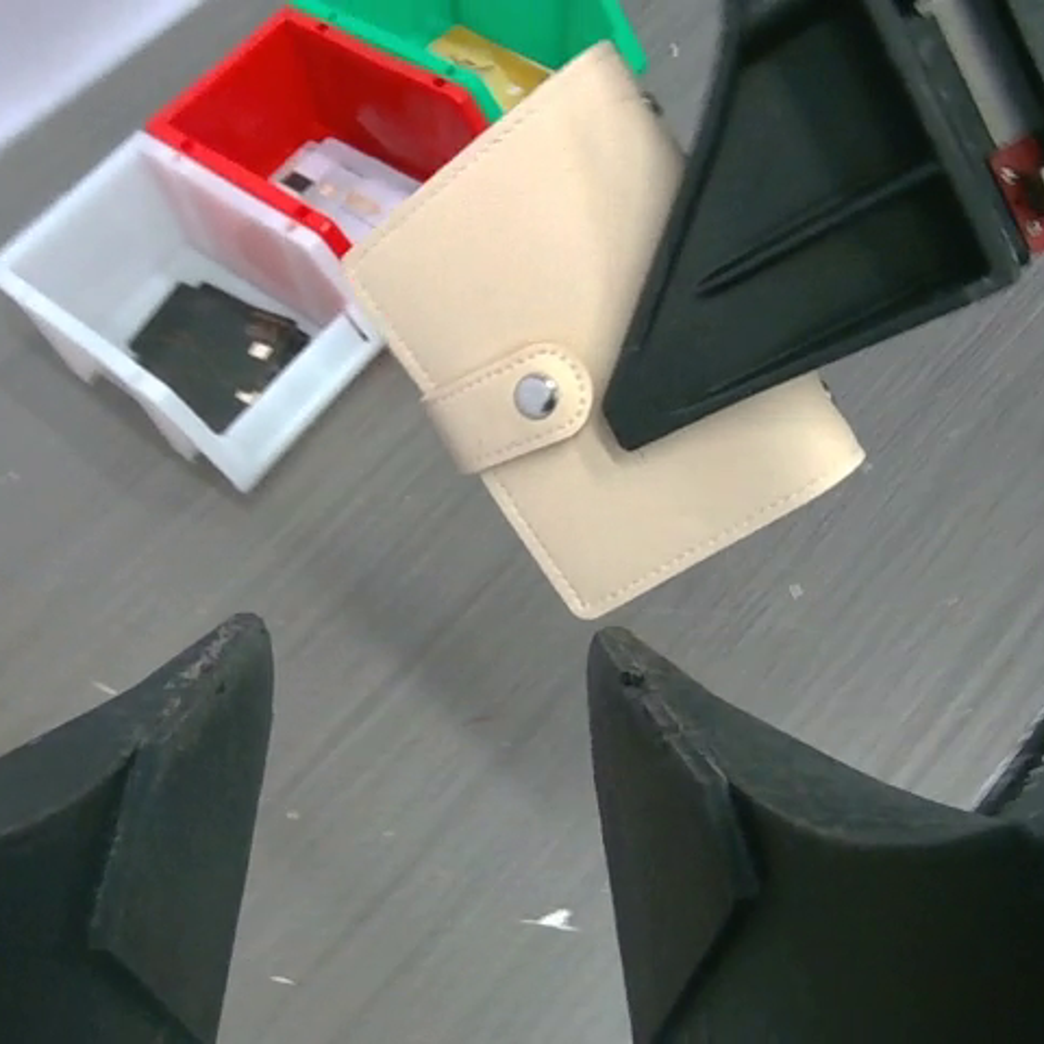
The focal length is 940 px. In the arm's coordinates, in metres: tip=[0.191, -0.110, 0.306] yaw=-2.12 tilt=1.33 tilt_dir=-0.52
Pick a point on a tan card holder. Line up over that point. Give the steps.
Tan card holder: pixel (501, 266)
Going straight down, the gripper lands at: (511, 861)
Offset right in the image: about 0.013 m
Offset up in the image: about 0.091 m
Image right, in the arm's axes = (cos(yaw), sin(yaw)) = (cos(-2.12), sin(-2.12)) = (-0.522, -0.853)
Image up, in the arm's axes = (-sin(yaw), cos(yaw)) = (0.853, -0.522)
Move = offset right * image right + offset up * image up = 0.013 * (-0.522, -0.853) + 0.091 * (0.853, -0.522) = (0.071, -0.059) m
Target = tip + move = (0.191, -0.110) + (0.071, -0.059) = (0.262, -0.169) m
Length of the move = sqrt(0.071^2 + (-0.059)^2) = 0.092 m
Lined up to begin with (within 0.02 m)? 0.092 >= 0.02, so no
